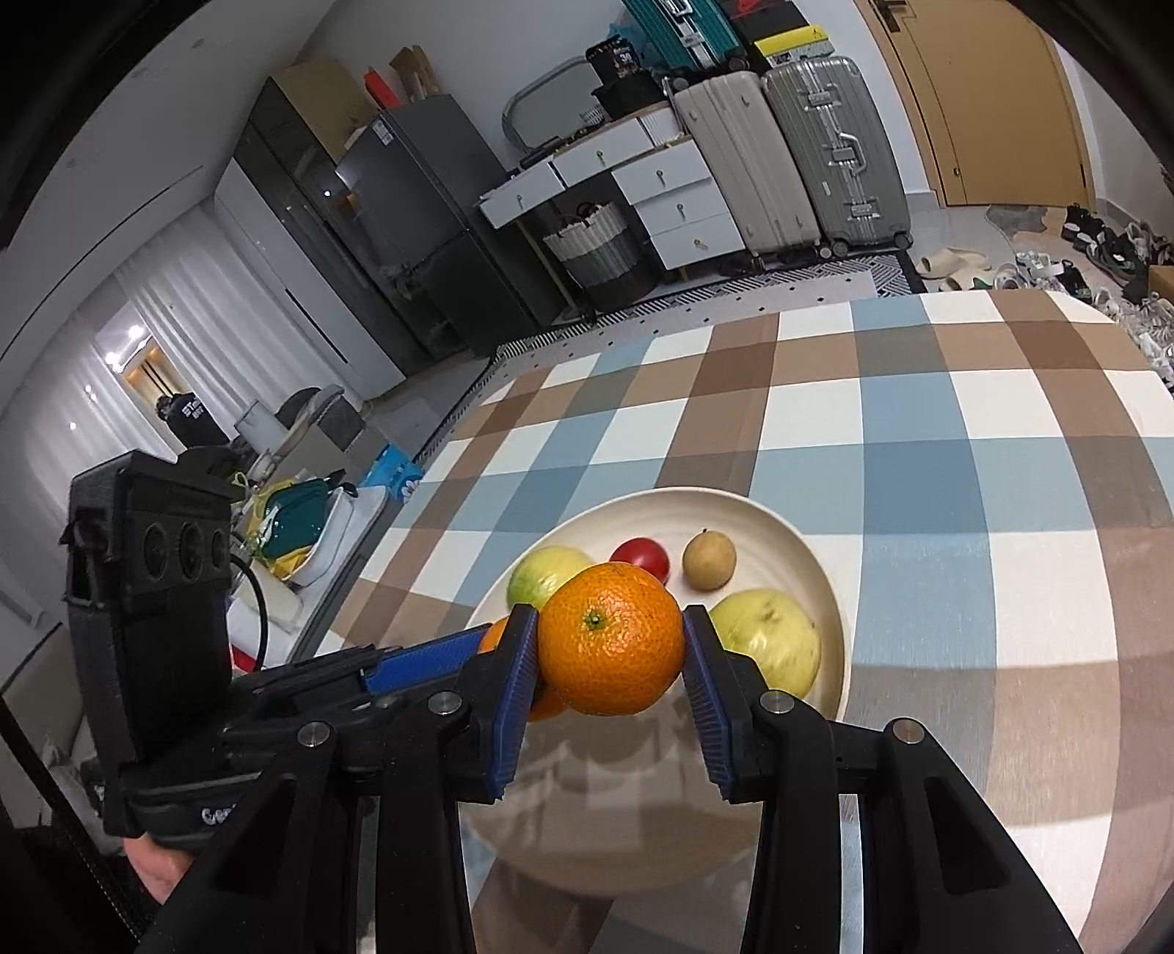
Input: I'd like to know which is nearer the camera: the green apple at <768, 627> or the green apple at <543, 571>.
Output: I'd say the green apple at <768, 627>.
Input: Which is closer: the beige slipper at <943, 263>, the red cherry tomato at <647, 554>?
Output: Pretty sure it's the red cherry tomato.
